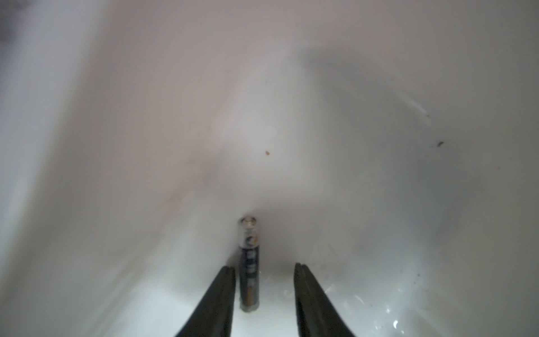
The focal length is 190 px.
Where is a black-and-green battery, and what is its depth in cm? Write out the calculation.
Pixel: (248, 230)
Opposite edges: (248, 216), (249, 311)
Size in pixels = sqrt((249 - 248)^2 + (311 - 216)^2) = 95 px
True size ≈ 4.9 cm
Distance = focal length * true size / size in pixels = 190 * 4.9 / 95 = 9.8 cm
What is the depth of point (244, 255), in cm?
9.1
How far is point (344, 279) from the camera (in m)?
0.103
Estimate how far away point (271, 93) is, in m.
0.082
